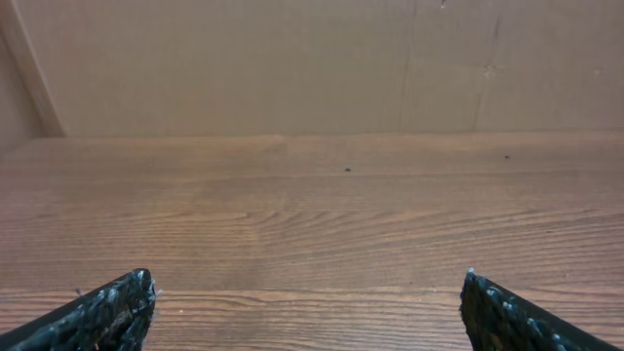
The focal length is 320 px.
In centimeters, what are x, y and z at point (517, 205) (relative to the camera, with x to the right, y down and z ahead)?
(26.5, 3.8, 40.8)

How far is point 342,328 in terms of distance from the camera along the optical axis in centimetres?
26.5

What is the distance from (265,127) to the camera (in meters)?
0.626

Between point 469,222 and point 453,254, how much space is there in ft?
0.218

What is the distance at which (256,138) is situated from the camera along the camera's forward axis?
611mm

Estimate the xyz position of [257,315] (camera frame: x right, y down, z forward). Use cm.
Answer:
(-4.8, 12.3, 27.8)

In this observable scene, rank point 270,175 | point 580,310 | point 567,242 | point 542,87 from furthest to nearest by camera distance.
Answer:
1. point 542,87
2. point 270,175
3. point 567,242
4. point 580,310

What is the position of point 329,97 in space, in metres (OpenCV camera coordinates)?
(0.030, -0.146, 0.595)

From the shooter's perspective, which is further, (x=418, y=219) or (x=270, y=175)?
(x=270, y=175)

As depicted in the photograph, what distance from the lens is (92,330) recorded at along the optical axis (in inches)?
2.68

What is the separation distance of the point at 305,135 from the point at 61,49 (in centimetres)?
46.1

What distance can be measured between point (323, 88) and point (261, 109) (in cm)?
12.4

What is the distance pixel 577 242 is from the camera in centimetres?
34.7

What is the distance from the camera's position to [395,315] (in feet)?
0.903

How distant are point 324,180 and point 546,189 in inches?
12.26

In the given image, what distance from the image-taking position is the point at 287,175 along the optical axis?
485mm

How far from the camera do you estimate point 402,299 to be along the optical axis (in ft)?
0.948

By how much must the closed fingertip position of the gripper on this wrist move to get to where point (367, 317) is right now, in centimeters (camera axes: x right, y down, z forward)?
(4.8, 8.9, 17.9)

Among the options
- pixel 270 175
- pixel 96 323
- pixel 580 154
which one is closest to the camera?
pixel 96 323

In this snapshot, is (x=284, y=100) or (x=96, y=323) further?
(x=284, y=100)

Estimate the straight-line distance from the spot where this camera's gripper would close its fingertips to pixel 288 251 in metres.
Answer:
0.256

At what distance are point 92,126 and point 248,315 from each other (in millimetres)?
567

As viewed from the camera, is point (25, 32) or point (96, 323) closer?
point (96, 323)

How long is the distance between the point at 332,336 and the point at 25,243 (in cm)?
36.9

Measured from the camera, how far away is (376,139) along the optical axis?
59.4 centimetres

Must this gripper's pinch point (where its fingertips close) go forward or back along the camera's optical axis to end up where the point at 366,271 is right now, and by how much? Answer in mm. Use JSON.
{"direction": "forward", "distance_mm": 223}

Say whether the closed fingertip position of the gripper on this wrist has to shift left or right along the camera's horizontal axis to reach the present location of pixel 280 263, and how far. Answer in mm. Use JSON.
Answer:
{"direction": "left", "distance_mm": 33}
